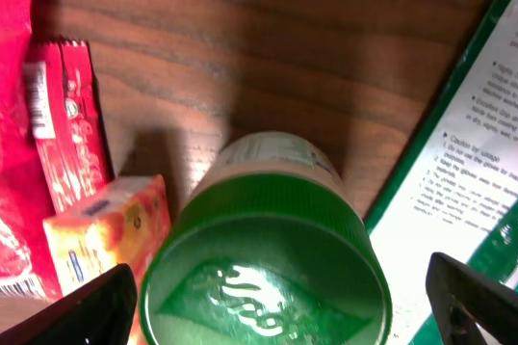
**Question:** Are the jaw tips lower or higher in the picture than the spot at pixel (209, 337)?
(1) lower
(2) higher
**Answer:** (2)

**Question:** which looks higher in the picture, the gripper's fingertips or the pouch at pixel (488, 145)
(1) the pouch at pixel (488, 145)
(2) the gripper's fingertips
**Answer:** (1)

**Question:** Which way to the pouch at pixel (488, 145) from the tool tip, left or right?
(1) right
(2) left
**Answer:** (1)

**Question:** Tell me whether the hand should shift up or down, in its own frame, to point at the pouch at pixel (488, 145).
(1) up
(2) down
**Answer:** (1)

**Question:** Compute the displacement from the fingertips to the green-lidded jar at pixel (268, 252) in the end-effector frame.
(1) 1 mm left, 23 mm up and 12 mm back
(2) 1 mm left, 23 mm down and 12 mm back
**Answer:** (1)

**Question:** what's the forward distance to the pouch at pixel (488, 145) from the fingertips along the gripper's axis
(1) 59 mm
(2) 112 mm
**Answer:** (1)

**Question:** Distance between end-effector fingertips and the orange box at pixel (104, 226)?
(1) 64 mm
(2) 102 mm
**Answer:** (1)

